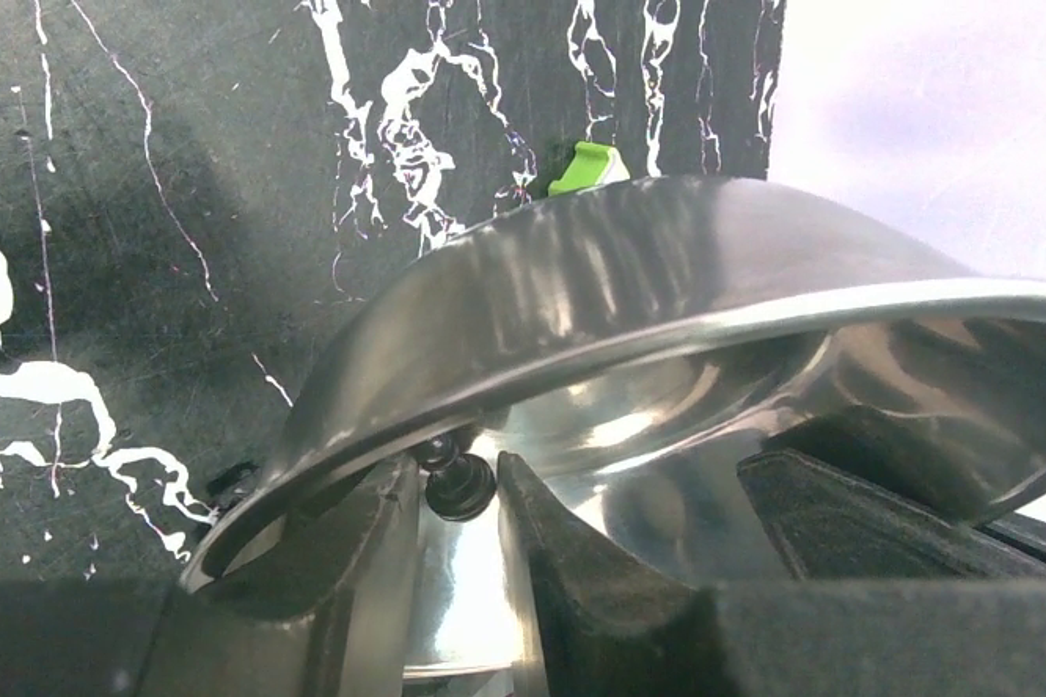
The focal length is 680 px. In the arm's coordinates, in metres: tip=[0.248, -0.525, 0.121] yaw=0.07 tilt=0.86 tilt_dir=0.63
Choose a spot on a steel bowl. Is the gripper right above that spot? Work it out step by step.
Steel bowl: pixel (668, 325)
Spot straight below the gripper: (453, 464)
Gap right in the picture: about -0.033 m, ignoring height (the point only appears right of the landing spot because of the viewpoint)
Gap up in the picture: about 0.060 m
Picture right, in the arm's axes = (cos(yaw), sin(yaw)) = (cos(0.07), sin(0.07)) = (0.998, 0.070)
Picture up, in the arm's axes = (-sin(yaw), cos(yaw)) = (-0.070, 0.998)
Move = gap right * picture right + gap up * picture up = -0.033 * (0.998, 0.070) + 0.060 * (-0.070, 0.998) = (-0.037, 0.058) m
Target = tip + move = (0.248, -0.525) + (-0.037, 0.058) = (0.211, -0.467) m
Length of the move = sqrt((-0.037)^2 + 0.058^2) = 0.069 m
Lined up (within 0.02 m)? 0.069 >= 0.02, so no
